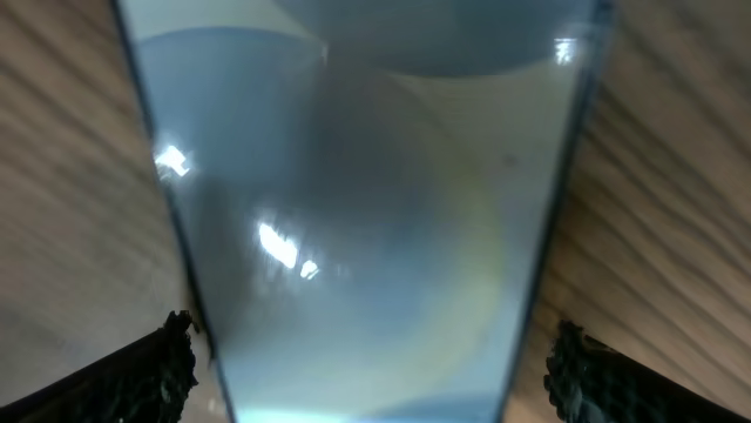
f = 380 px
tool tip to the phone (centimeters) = 6
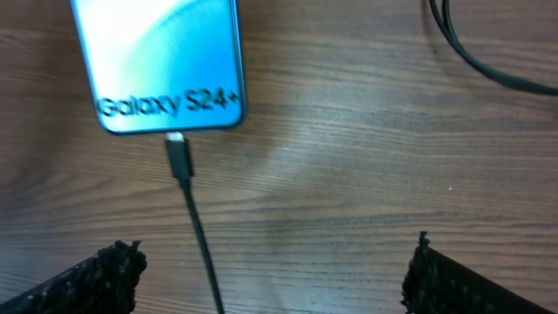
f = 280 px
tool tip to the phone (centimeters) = 10
